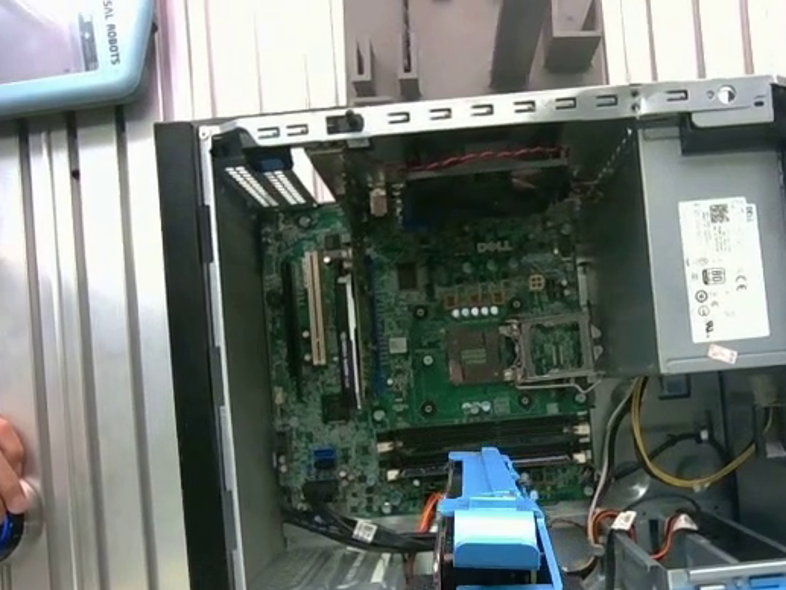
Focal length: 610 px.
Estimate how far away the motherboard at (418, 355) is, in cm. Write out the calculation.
True size ≈ 24.6 cm
Opposite edges: (270, 365), (595, 344)
Size in pixels = √((595 − 270)² + (365 − 344)²) = 326 px
Distance from the camera = focal length × true size ÷ size in pixels = 610 × 24.6 ÷ 326 = 46.0 cm
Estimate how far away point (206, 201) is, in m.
0.32
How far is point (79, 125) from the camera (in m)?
0.49
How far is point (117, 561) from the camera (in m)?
0.48
